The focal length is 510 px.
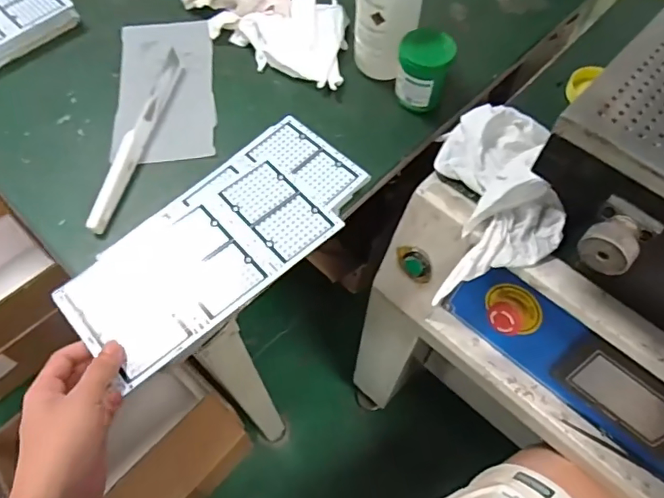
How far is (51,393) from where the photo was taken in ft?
1.304

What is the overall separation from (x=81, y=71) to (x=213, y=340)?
0.396m

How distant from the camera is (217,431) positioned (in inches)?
35.46

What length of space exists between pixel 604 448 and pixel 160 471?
26.31 inches

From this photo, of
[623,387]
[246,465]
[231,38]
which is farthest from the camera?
[246,465]

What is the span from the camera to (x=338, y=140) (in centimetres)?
58.4

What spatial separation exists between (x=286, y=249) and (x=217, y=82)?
27.6cm

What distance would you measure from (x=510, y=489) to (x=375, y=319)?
10.77 inches

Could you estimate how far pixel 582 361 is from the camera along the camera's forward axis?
0.545 metres

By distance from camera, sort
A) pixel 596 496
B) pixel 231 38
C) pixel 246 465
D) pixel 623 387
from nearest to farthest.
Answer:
pixel 623 387
pixel 596 496
pixel 231 38
pixel 246 465

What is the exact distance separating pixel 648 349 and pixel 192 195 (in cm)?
45.3

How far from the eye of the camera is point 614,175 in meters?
0.350

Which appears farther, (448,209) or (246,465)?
(246,465)

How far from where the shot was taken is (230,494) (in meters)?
1.044

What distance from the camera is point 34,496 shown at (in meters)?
0.336

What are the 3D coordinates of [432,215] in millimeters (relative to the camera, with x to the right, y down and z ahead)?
(109, -36, 545)

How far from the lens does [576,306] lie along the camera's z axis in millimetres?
479

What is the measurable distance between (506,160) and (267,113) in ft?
0.923

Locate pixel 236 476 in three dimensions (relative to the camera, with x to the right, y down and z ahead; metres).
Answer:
(-0.197, 0.470, 1.059)

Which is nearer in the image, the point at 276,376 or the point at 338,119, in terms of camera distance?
the point at 338,119

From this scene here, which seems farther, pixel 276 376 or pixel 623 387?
pixel 276 376

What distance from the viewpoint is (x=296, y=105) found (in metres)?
0.611

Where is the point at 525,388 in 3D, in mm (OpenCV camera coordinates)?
(226, 162, 588)
